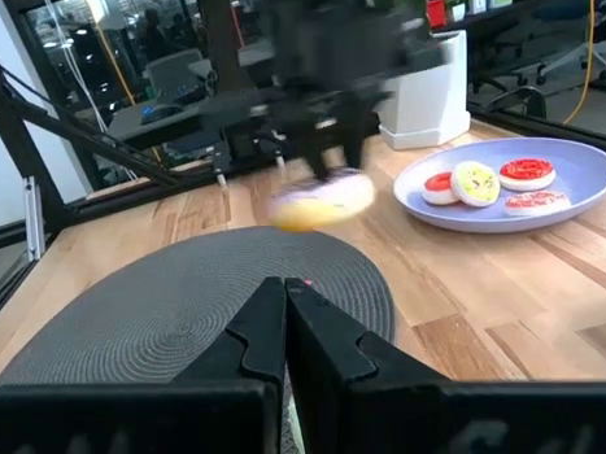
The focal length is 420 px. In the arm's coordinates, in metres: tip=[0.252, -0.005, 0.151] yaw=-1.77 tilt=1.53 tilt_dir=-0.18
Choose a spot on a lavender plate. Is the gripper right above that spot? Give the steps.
Lavender plate: at (592, 182)
Where the gripper would land: below the image
Offset right in the image ≈ 0.274 m
Offset up in the image ≈ 0.278 m
Image right, in the arm's axes = (cos(yaw), sin(yaw)) = (cos(-1.77), sin(-1.77)) = (-0.198, -0.980)
Image up, in the arm's axes = (-sin(yaw), cos(yaw)) = (0.980, -0.198)
Move = offset right × image right + offset up × image up = 0.274 × (-0.198, -0.980) + 0.278 × (0.980, -0.198) = (0.218, -0.324) m
Goal = tip + move = (0.252, -0.005) + (0.218, -0.324) = (0.470, -0.329) m
Length of the move = √(0.218² + (-0.324)²) = 0.391 m
Lined up (within 0.02 m)? 0.391 ≥ 0.02, so no
